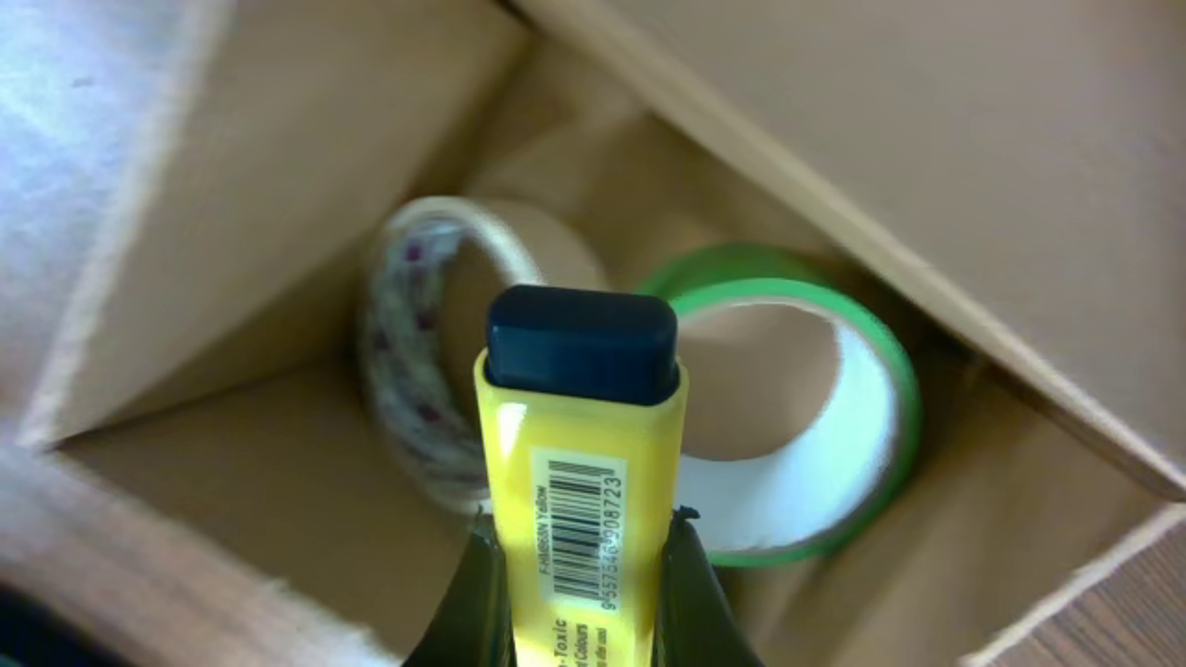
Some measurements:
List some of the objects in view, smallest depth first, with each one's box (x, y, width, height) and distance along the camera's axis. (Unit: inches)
cardboard box: [521, 0, 665, 487]; 4.3 in
cardboard box: [0, 0, 1182, 667]; 5.7 in
green tape roll: [639, 245, 282, 322]; 7.5 in
white tape roll: [360, 196, 246, 315]; 7.8 in

